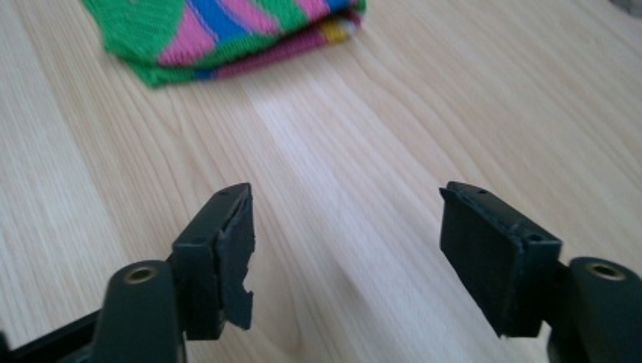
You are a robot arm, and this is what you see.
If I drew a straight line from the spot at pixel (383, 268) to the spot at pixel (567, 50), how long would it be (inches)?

9.1 inches

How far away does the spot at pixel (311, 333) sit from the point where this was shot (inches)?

5.0 inches

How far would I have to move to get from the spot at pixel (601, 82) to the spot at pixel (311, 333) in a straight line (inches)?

10.6 inches

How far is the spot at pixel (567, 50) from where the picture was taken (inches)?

9.6 inches

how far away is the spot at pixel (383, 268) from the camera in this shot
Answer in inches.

5.6 inches

